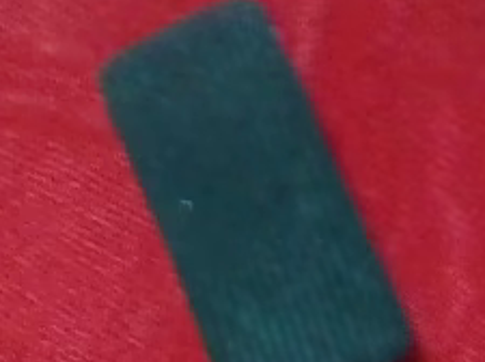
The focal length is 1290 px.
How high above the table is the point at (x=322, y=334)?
3cm

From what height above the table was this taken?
39cm

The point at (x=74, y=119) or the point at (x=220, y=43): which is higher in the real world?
The point at (x=220, y=43)

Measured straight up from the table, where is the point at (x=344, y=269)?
3cm

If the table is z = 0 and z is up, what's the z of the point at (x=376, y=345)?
3cm

